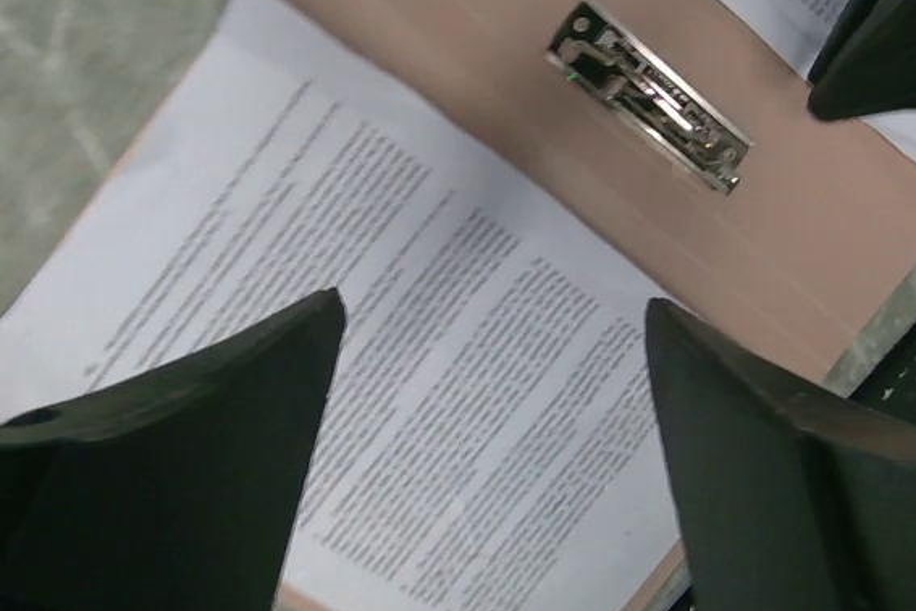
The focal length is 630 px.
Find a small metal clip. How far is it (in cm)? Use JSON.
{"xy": [593, 47], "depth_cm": 26.3}
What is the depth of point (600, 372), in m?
0.287
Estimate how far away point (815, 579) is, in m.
0.068
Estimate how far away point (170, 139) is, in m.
0.243
